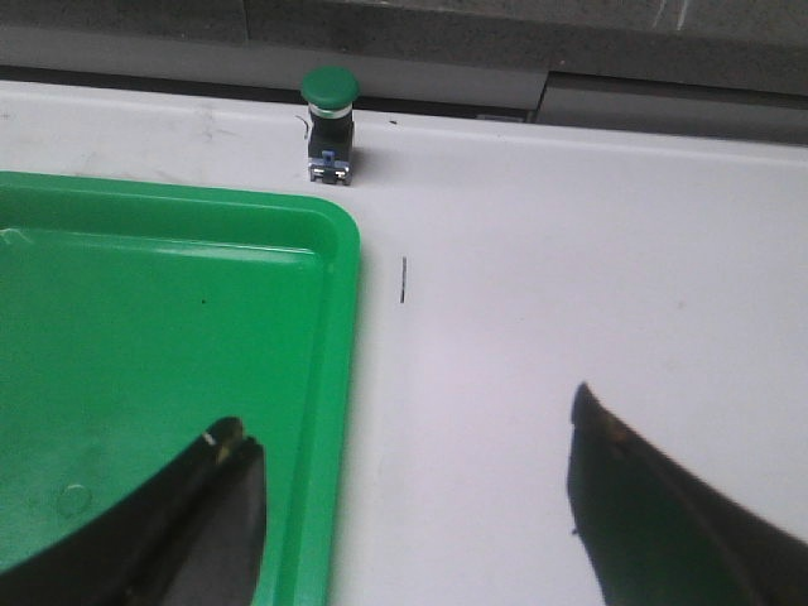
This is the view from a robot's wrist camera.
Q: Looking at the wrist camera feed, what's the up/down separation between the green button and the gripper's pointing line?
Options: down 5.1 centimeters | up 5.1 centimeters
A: up 5.1 centimeters
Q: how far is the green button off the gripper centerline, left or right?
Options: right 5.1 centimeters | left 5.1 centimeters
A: left 5.1 centimeters
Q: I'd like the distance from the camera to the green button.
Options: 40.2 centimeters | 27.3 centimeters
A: 40.2 centimeters
